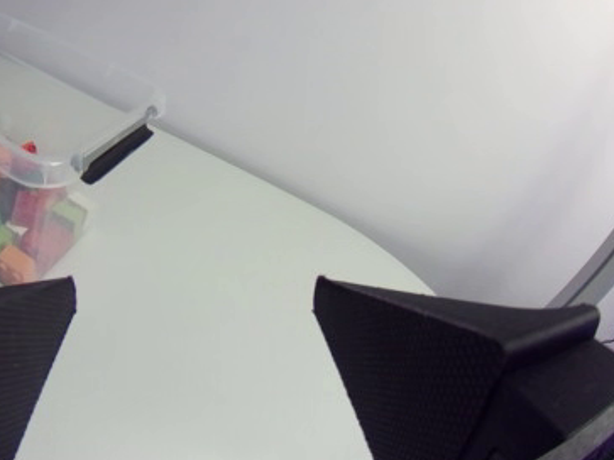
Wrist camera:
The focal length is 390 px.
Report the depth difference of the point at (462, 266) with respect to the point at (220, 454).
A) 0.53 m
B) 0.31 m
A
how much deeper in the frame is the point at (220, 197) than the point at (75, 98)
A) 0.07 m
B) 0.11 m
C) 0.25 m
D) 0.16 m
C
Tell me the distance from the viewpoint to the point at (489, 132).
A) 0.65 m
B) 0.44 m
A
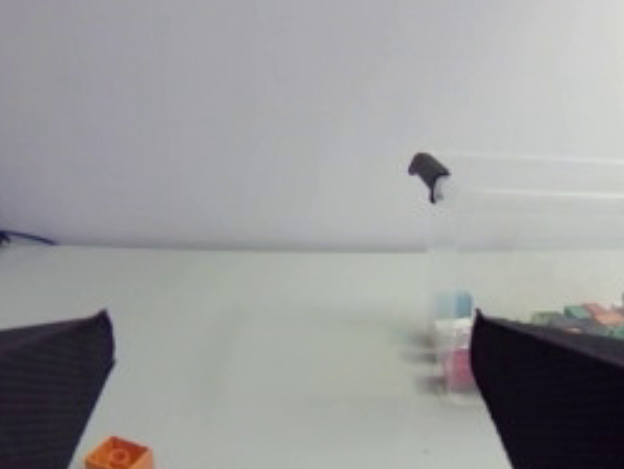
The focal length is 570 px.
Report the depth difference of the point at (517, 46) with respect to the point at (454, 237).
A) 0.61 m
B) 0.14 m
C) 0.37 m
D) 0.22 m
C
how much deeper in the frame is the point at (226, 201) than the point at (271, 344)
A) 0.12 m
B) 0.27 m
B
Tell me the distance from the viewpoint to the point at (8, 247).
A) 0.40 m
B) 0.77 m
B
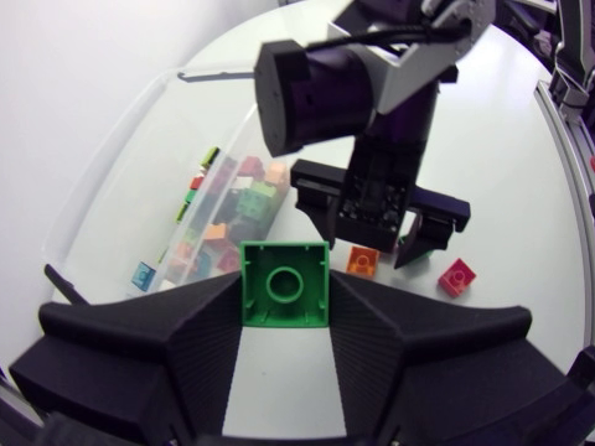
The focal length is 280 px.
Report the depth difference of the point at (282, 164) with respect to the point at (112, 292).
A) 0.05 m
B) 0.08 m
B
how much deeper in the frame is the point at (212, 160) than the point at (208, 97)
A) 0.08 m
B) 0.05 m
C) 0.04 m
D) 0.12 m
B
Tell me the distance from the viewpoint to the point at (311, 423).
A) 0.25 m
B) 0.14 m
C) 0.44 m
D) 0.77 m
A
